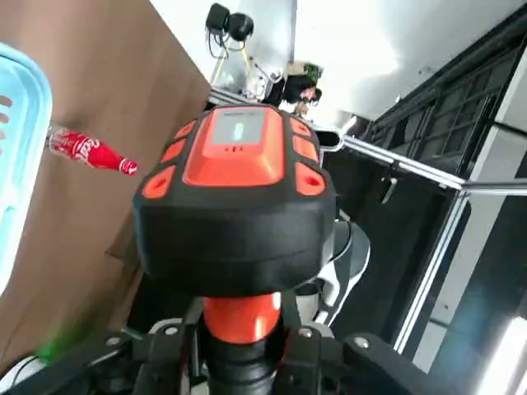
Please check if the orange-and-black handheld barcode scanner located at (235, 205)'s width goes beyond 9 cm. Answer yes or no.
No

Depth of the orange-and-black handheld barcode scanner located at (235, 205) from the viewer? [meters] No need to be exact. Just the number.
0.09

